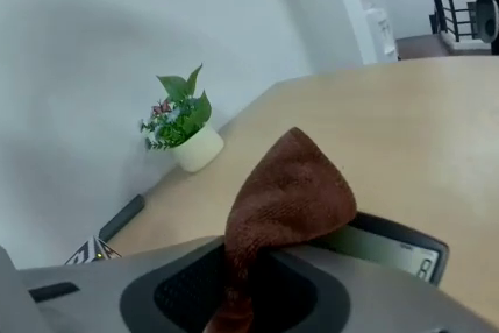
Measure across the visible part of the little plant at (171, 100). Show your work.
Physical size ~ 16.0 cm
Opposite edges: (165, 75), (182, 143)
Size in the image = sqrt((182 - 165)**2 + (143 - 75)**2) = 70 px
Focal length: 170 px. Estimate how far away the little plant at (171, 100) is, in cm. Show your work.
Depth = focal length * physical size / size in the image = 170 * 16.0 / 70 = 38.9 cm
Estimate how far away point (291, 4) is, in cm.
83.7
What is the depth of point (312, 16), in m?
0.862
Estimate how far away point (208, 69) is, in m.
0.567
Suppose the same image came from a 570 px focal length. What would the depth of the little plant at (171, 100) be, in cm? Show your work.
Depth = focal length * physical size / size in the image = 570 * 16.0 / 70 = 130.3 cm
